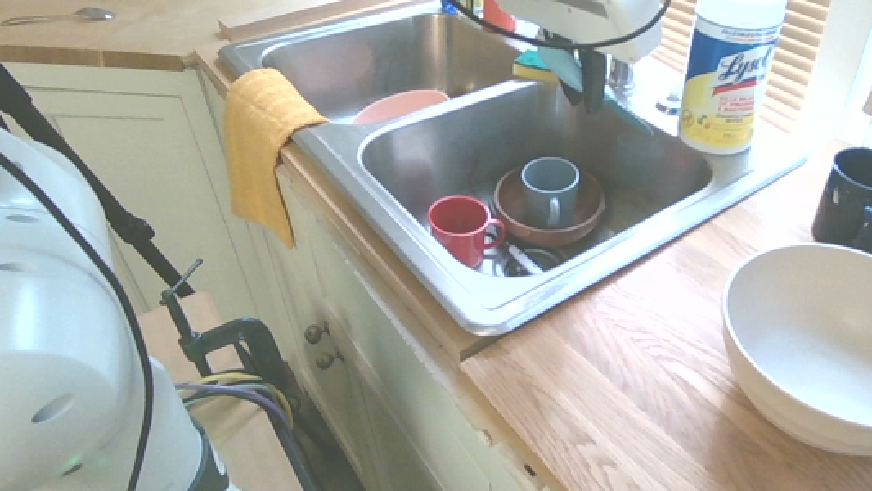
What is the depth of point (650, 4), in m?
0.528
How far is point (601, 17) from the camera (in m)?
0.550
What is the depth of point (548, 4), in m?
0.598
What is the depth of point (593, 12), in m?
0.554
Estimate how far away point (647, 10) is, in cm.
52.8
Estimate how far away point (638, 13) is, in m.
0.524
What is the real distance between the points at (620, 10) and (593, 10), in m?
0.043
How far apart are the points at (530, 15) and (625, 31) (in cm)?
13.6
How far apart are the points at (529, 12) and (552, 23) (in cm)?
3.3
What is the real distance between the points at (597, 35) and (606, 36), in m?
0.010
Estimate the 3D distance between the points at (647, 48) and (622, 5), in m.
0.050
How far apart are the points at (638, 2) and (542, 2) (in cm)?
11.6
